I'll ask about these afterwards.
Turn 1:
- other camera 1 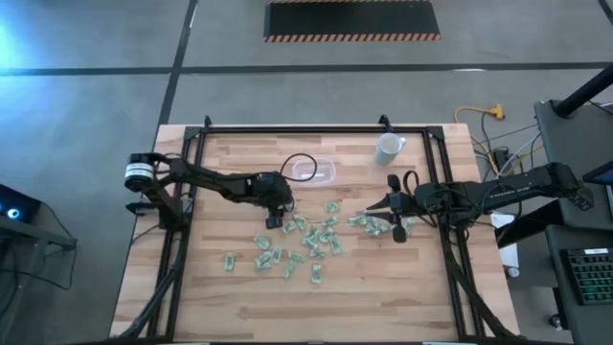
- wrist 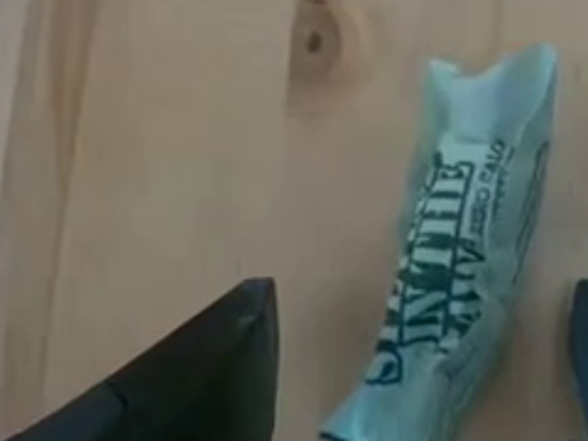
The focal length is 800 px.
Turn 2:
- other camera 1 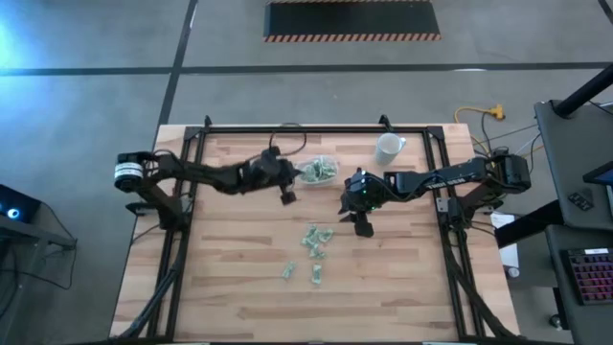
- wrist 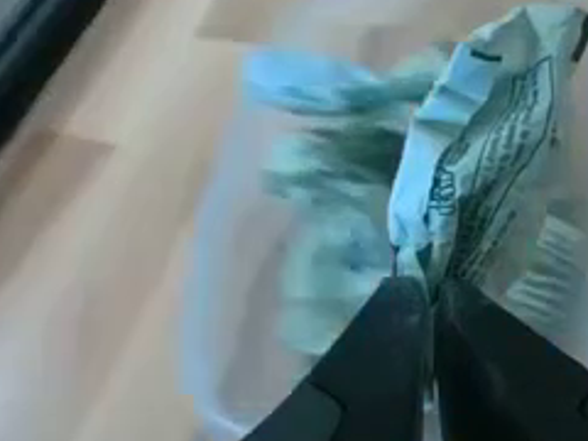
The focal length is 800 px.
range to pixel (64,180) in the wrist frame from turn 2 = 0.291 meters
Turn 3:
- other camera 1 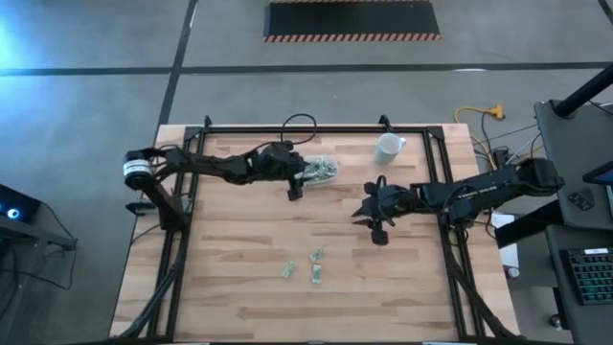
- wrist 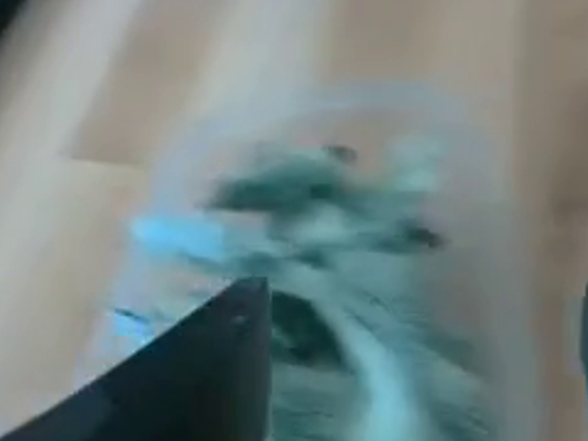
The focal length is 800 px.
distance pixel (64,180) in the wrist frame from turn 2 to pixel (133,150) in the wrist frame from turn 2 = 0.027 meters
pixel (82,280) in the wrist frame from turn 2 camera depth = 0.264 meters
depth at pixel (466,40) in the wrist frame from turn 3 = 0.278 meters
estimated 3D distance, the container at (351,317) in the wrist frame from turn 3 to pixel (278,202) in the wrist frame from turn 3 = 0.038 meters
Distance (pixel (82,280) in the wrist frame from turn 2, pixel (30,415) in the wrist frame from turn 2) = 0.044 meters
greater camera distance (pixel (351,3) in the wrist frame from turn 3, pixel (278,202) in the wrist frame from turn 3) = Pixel (351,3) in the wrist frame from turn 3
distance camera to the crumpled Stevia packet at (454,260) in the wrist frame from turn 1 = 0.103 meters
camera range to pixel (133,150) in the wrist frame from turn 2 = 0.289 meters
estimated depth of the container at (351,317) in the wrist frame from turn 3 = 0.183 meters
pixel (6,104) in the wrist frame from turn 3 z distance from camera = 0.319 meters
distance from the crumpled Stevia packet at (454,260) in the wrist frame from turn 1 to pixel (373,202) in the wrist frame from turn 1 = 0.017 meters
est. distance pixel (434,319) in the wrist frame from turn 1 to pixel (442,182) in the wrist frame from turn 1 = 0.018 meters
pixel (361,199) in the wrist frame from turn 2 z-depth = 0.183 meters
